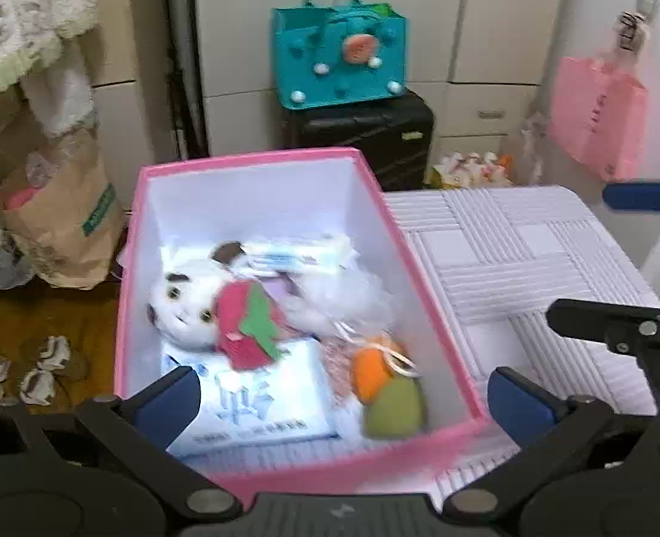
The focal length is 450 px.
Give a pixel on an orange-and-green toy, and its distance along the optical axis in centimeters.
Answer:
(386, 387), 32.4 centimeters

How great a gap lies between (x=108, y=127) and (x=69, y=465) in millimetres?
1303

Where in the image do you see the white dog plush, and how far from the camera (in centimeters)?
(181, 304), 32.8 centimeters

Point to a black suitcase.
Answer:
[365, 129]

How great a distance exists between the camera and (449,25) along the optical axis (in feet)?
3.467

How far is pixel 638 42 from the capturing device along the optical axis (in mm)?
788

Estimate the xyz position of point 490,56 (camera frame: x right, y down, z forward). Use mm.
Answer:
(466, -617, 1149)

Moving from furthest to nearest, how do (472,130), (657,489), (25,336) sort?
(472,130) → (25,336) → (657,489)

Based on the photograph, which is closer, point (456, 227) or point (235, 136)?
point (456, 227)

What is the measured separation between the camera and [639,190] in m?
0.199

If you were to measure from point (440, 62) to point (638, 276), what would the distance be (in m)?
0.886

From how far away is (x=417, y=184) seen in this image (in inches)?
44.95

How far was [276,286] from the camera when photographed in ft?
1.283

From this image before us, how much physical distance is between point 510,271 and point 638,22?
0.851 metres

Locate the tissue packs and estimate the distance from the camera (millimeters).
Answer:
(256, 411), 315 millimeters

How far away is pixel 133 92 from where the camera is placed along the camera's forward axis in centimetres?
108.8

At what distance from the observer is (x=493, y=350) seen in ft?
1.293

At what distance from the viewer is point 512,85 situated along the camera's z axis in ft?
4.057

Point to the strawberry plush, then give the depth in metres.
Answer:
(248, 330), 0.300 metres

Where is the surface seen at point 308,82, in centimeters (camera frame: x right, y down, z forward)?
(-4.8, -40.1, 91.6)

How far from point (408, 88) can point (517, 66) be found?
14.46 inches

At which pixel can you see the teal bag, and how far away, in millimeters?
(340,55), 886 millimeters

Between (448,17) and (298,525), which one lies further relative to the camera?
(448,17)
